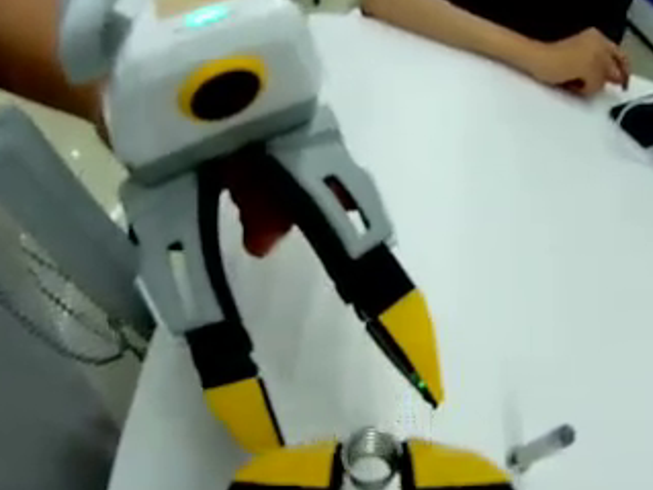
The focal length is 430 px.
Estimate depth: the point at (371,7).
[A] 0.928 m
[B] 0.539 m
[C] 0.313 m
[B] 0.539 m

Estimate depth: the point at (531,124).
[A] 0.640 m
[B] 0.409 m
[B] 0.409 m

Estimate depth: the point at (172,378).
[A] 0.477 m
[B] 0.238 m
[B] 0.238 m

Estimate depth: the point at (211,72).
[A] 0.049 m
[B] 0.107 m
[B] 0.107 m

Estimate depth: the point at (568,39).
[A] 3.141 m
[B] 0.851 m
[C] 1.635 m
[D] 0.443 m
[D] 0.443 m

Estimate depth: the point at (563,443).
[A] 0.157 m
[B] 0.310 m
[A] 0.157 m

